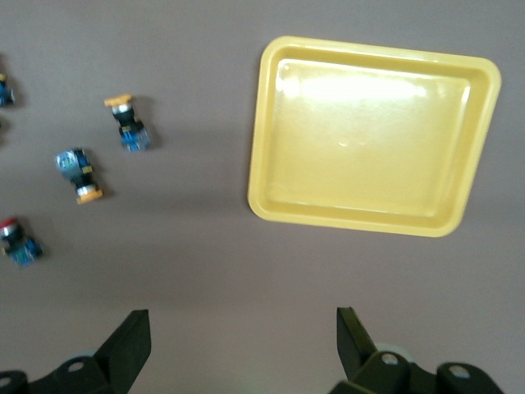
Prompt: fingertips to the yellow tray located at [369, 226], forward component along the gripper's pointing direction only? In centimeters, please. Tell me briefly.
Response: 33.1 cm forward.

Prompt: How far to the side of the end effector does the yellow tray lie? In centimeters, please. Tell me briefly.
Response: About 17.8 cm right.

